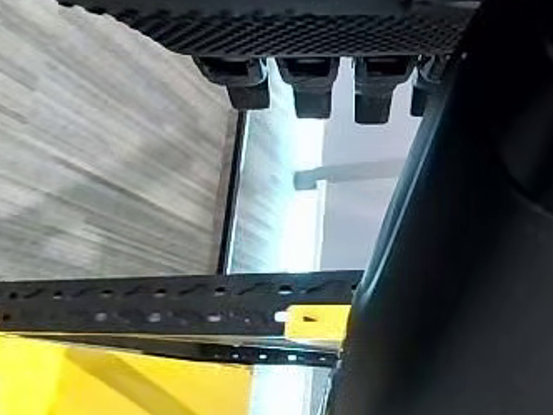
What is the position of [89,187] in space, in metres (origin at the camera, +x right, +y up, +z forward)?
(-0.280, 0.032, 0.809)

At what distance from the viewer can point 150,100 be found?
0.911 meters

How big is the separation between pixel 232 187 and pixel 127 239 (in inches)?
11.00

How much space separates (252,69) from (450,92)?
103 millimetres

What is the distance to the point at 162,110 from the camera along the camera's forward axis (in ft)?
3.067

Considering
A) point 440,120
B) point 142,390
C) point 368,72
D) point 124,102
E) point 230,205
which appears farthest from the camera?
point 230,205

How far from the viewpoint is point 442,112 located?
5.9 centimetres

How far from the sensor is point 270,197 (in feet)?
3.910

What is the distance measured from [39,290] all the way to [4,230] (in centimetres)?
27.0

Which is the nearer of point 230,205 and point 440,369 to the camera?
point 440,369

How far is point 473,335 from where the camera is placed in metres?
0.062

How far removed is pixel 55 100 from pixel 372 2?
780 mm

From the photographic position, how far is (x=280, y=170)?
1228 mm

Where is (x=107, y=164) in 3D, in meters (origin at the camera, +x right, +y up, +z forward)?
(-0.263, 0.070, 0.836)

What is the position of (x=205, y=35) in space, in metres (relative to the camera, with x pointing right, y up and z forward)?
(-0.012, 0.030, 0.088)

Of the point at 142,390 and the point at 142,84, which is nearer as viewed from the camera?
the point at 142,390

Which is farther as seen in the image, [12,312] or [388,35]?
[12,312]

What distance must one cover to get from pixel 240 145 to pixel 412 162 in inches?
41.39

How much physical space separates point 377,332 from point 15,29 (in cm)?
77.2

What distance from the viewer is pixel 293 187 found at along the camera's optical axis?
4.234ft

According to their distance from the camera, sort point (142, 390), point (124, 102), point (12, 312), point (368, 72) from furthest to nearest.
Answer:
point (124, 102)
point (142, 390)
point (12, 312)
point (368, 72)

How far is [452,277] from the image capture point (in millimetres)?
61

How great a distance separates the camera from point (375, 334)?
2.86 inches
